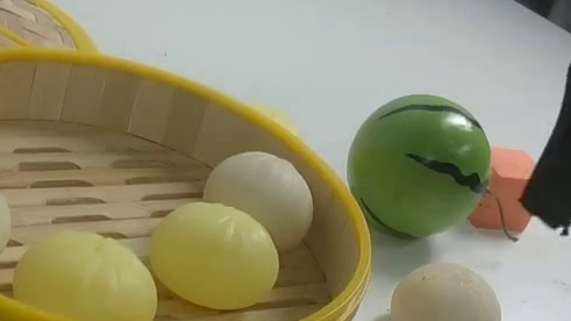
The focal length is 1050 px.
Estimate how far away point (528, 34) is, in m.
0.948
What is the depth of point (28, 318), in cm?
34.8
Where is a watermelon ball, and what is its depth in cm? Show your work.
Position in the image: (416, 168)
Endpoints: (385, 103), (455, 226)
Size in pixels = sqrt((455 - 385)**2 + (226 - 103)**2) = 142 px
True size ~ 7.6 cm
Distance = focal length * true size / size in pixels = 1050 * 7.6 / 142 = 56.2 cm
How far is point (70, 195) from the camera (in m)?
0.486
